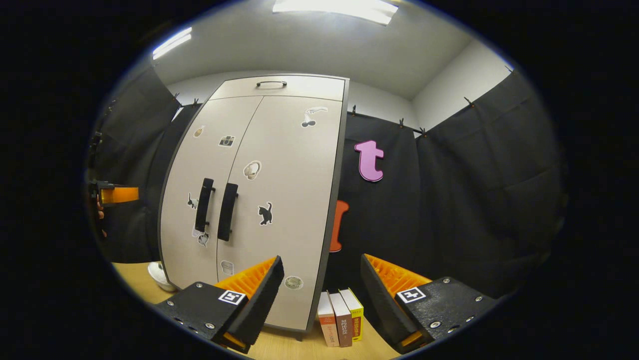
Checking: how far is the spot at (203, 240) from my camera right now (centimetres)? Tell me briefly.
The spot at (203, 240) lies at roughly 31.3 cm from the camera.

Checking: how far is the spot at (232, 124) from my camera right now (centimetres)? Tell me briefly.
The spot at (232, 124) lies at roughly 41.5 cm from the camera.

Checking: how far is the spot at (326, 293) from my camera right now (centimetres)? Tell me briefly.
The spot at (326, 293) lies at roughly 43.3 cm from the camera.

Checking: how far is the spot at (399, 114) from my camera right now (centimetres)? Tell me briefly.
The spot at (399, 114) lies at roughly 184.5 cm from the camera.

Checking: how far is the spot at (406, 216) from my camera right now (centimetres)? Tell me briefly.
The spot at (406, 216) lies at roughly 82.1 cm from the camera.

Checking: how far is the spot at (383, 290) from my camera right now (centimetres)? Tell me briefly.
The spot at (383, 290) lies at roughly 7.8 cm from the camera.

